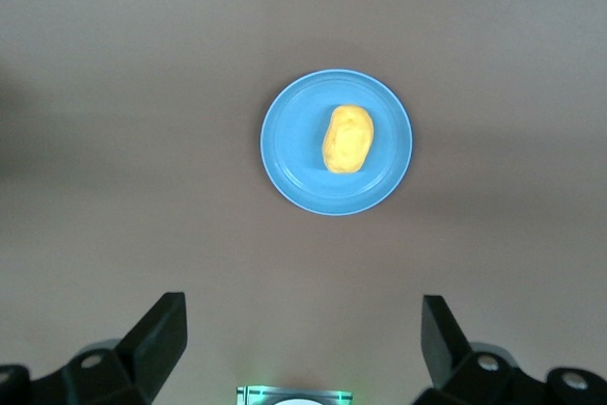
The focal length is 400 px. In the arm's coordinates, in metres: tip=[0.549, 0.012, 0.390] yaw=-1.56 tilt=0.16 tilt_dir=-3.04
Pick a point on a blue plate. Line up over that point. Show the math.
Blue plate: pixel (296, 122)
Going straight down, the gripper lands at: (318, 125)
Gap right in the picture ≈ -0.029 m
Gap up in the picture ≈ 0.005 m
Picture right, in the arm's axes = (cos(yaw), sin(yaw)) = (cos(-1.56), sin(-1.56)) = (0.011, -1.000)
Picture up, in the arm's axes = (-sin(yaw), cos(yaw)) = (1.000, 0.011)
Move = gap right × picture right + gap up × picture up = -0.029 × (0.011, -1.000) + 0.005 × (1.000, 0.011) = (0.005, 0.029) m
Target = tip + move = (0.549, 0.012) + (0.005, 0.029) = (0.554, 0.041) m
Length of the move = √(0.005² + 0.029²) = 0.029 m
Lined up before moving (within 0.02 m)? 0.029 ≥ 0.02, so no
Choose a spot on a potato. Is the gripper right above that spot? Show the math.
Potato: pixel (349, 137)
Going straight down, the gripper lands at: (318, 125)
Gap right in the picture ≈ 0.037 m
Gap up in the picture ≈ -0.005 m
Picture right, in the arm's axes = (cos(yaw), sin(yaw)) = (cos(-1.56), sin(-1.56)) = (0.011, -1.000)
Picture up, in the arm's axes = (-sin(yaw), cos(yaw)) = (1.000, 0.011)
Move = gap right × picture right + gap up × picture up = 0.037 × (0.011, -1.000) + (-0.005) × (1.000, 0.011) = (-0.005, -0.037) m
Target = tip + move = (0.549, 0.012) + (-0.005, -0.037) = (0.544, -0.025) m
Length of the move = √((-0.005)² + (-0.037)²) = 0.037 m
Lined up (within 0.02 m)? 0.037 ≥ 0.02, so no
